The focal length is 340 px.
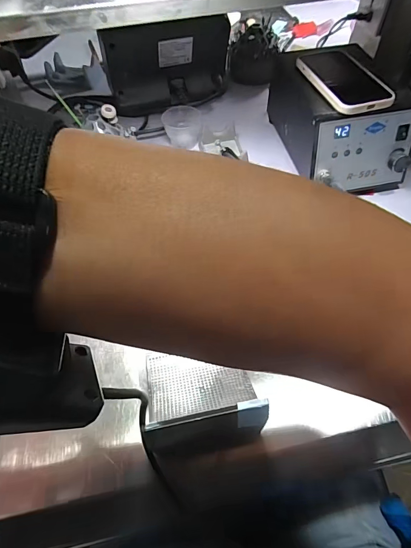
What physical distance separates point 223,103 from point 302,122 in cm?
23.8

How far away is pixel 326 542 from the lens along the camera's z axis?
44.7 cm

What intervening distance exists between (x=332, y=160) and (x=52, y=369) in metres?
0.451

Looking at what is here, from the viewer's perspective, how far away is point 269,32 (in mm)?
668

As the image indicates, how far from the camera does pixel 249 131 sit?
0.599m

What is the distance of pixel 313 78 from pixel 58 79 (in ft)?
1.773

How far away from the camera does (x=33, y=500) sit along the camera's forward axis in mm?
293

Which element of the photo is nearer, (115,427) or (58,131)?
(58,131)

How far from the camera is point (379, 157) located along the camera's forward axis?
46.6 cm

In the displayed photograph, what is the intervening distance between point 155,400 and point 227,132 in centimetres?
43.8

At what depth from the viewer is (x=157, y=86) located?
62.7cm

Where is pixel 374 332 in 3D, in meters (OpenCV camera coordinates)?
(0.048, 0.017, 0.097)

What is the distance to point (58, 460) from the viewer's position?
312mm

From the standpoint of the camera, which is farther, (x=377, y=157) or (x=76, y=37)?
(x=76, y=37)

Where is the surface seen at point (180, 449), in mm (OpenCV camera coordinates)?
(-24, 169, 326)

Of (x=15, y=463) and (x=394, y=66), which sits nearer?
(x=15, y=463)

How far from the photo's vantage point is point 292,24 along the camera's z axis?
2.820 ft

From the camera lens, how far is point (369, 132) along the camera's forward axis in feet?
1.452

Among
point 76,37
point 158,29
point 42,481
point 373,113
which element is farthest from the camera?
point 76,37

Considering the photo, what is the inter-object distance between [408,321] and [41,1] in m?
0.414

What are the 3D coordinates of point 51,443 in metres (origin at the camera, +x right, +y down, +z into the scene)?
(-0.146, 0.160, 0.320)

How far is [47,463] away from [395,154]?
1.796ft

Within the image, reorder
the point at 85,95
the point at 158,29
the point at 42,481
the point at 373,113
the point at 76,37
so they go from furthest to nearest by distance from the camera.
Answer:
the point at 76,37
the point at 85,95
the point at 158,29
the point at 373,113
the point at 42,481
